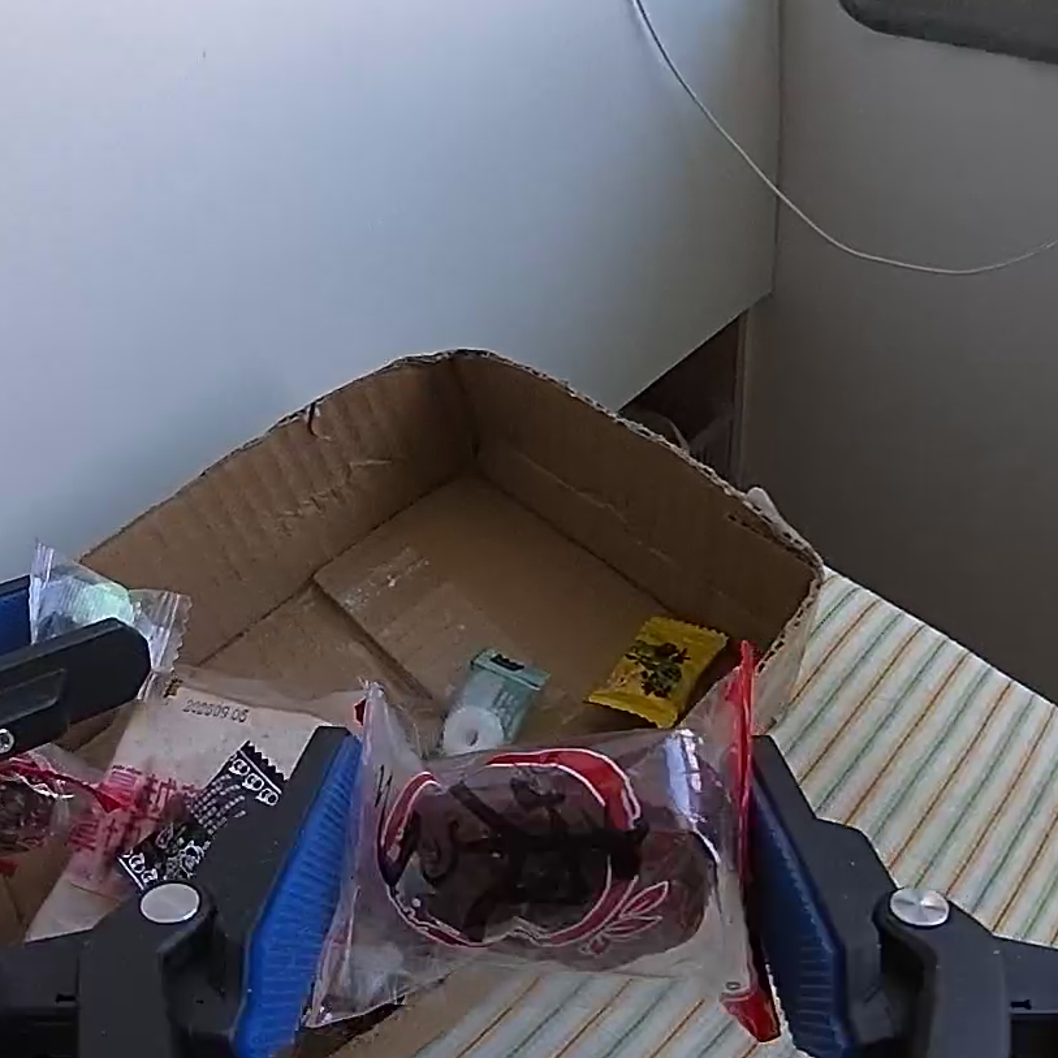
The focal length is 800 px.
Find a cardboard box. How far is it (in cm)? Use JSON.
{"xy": [447, 508], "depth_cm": 30.3}
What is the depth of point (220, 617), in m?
0.27
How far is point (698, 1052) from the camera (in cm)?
17.2
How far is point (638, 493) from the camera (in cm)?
24.9
